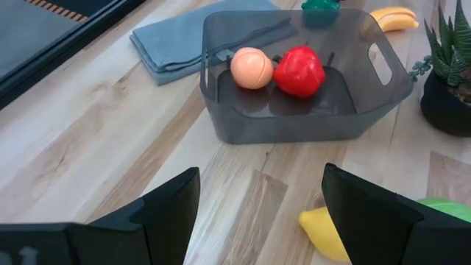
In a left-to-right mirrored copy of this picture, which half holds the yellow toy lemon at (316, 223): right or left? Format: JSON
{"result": "left"}
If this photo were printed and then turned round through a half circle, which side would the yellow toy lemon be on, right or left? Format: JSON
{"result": "left"}
